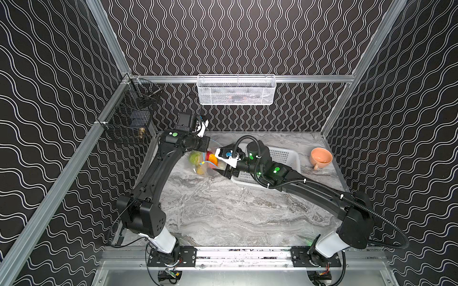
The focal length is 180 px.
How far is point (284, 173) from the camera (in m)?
0.558
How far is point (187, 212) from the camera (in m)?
0.886
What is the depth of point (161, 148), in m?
0.528
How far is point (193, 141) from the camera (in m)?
0.653
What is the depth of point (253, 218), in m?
0.867
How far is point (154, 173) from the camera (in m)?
0.478
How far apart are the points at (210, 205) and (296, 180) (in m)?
0.527
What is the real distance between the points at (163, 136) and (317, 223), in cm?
79.5
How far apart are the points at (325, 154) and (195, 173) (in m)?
0.752
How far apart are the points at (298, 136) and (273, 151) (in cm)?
30.1
